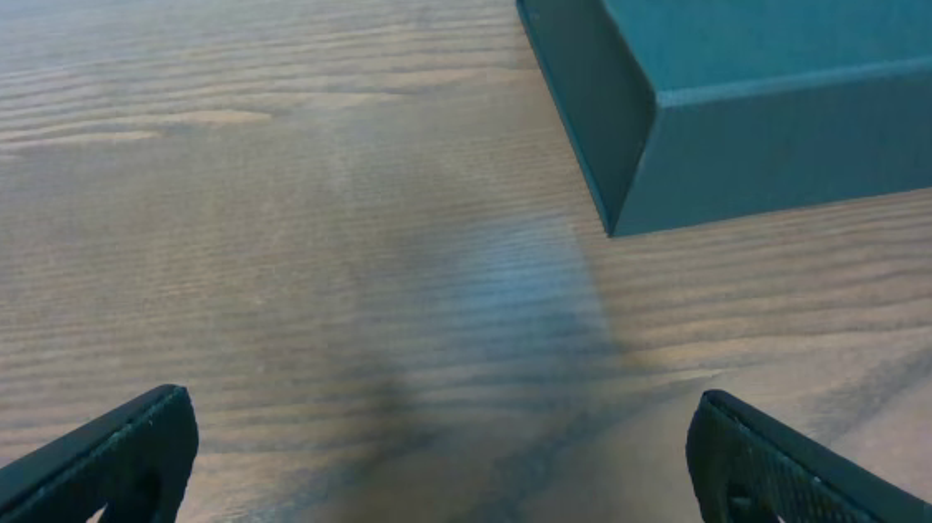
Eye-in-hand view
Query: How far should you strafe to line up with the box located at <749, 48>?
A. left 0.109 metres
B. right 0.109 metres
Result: B
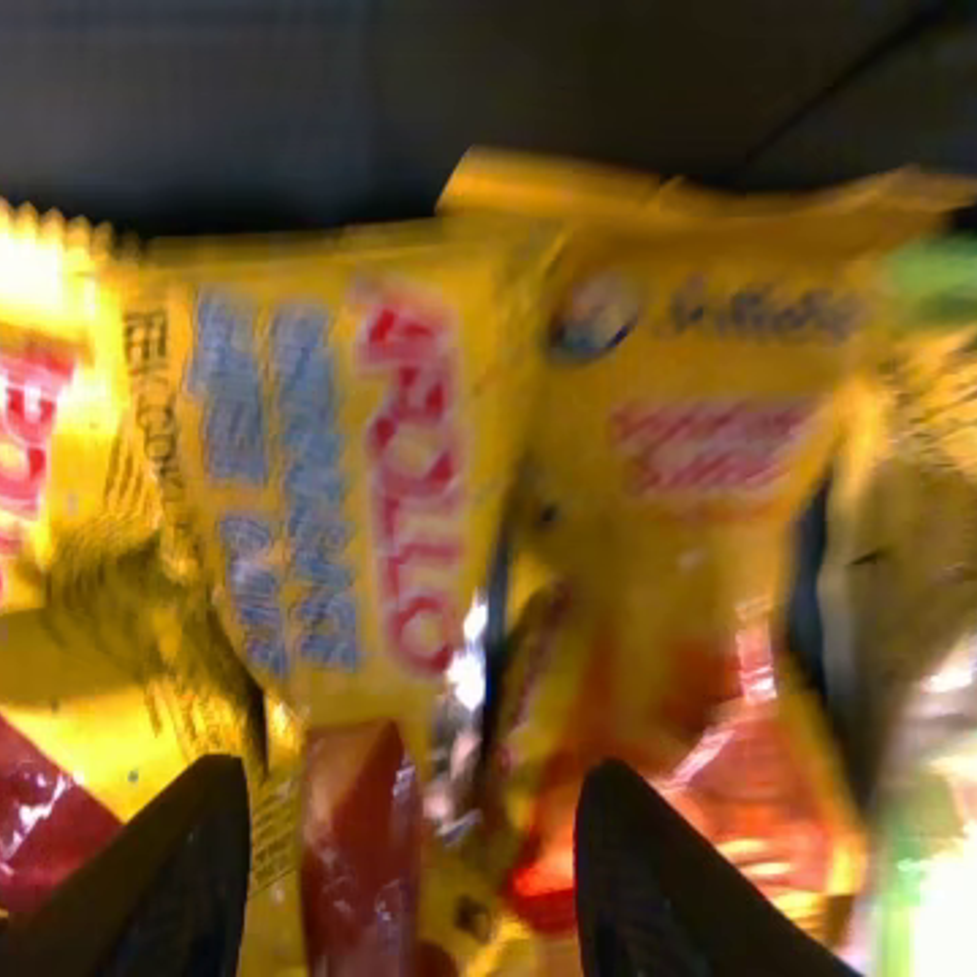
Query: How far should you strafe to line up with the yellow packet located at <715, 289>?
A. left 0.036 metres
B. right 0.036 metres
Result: B
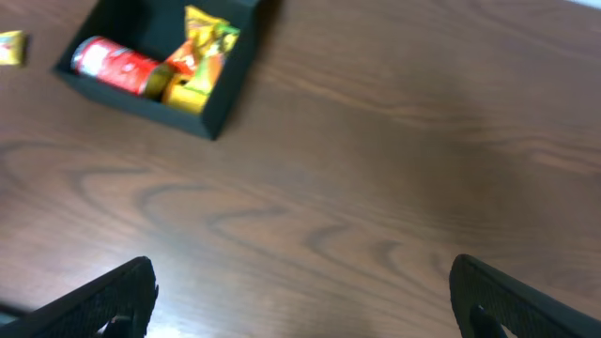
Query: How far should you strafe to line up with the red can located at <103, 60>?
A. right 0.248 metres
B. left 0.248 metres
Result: B
